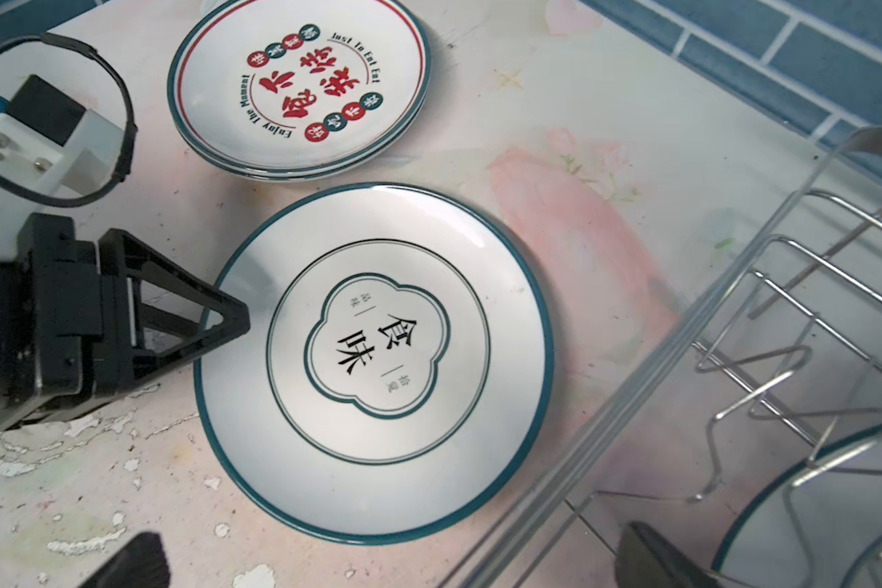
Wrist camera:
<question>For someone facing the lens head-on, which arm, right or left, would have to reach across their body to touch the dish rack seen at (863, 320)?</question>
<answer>right</answer>
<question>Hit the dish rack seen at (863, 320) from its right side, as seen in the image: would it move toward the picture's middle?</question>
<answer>yes</answer>
